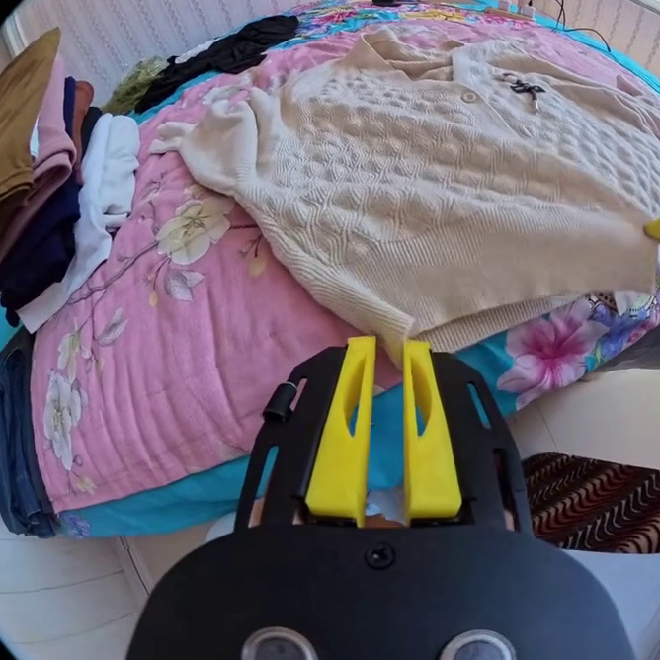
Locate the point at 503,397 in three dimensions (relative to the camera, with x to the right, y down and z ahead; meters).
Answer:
(0.157, 0.063, 0.217)

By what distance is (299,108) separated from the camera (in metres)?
0.324

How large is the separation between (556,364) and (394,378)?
6.76 inches

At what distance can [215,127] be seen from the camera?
0.346 metres

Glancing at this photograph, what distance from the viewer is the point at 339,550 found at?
0.152 ft

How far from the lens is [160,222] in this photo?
1.045ft

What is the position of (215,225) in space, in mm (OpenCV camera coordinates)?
(-129, -113, 288)

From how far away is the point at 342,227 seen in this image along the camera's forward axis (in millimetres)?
222

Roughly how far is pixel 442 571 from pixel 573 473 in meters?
0.584

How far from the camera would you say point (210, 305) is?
0.850ft

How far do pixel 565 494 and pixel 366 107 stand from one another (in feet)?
2.251

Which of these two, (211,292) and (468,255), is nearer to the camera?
(468,255)

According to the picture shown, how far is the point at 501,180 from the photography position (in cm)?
20.7

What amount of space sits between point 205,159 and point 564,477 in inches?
32.09

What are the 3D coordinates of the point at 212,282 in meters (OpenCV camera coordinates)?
(-0.117, -0.047, 0.267)

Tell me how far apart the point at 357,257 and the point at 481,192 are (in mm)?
131

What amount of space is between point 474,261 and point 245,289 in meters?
0.197

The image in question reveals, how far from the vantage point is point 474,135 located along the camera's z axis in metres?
0.228

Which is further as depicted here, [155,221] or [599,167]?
[155,221]

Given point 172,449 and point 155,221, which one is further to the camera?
point 155,221

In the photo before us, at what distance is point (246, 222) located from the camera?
27.6 cm
